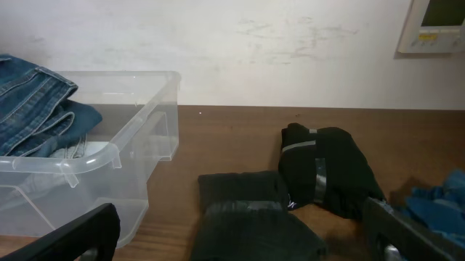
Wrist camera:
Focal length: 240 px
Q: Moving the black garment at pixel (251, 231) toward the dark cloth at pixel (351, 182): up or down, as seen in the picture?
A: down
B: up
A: B
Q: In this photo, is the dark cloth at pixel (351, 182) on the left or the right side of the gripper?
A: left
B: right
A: B
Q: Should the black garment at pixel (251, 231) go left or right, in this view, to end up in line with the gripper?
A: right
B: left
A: B
